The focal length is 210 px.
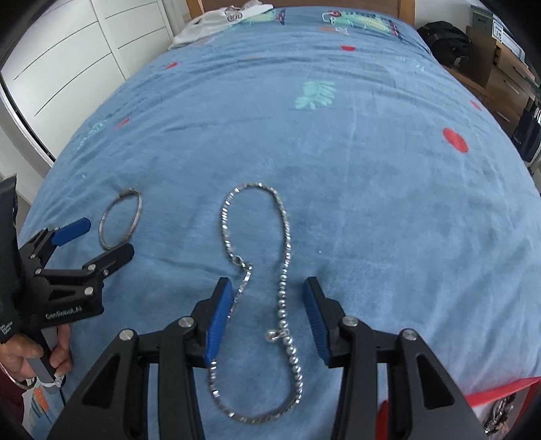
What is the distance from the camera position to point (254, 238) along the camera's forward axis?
0.463 ft

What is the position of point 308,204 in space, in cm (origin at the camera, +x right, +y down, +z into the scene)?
(3.0, -1.7, 14.8)

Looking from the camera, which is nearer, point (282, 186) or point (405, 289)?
point (405, 289)

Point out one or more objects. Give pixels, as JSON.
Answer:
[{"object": "silver chain necklace", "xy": [284, 271]}, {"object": "red box", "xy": [500, 389]}]

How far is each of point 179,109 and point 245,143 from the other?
164mm

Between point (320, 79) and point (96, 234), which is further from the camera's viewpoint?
point (320, 79)

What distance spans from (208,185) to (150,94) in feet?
1.23

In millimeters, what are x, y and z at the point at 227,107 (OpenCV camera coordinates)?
(-52, -155, 233)

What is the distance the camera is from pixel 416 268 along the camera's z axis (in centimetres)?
11.4

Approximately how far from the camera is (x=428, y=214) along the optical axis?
0.13 meters

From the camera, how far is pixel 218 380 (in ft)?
0.32

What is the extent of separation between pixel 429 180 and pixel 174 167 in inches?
9.76

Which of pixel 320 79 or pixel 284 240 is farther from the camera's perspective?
pixel 320 79

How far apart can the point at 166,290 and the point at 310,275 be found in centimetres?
9.9

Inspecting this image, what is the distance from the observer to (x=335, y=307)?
0.09 meters

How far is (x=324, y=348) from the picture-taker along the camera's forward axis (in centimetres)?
7.0

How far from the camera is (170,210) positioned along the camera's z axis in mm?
164

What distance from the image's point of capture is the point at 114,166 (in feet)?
0.73
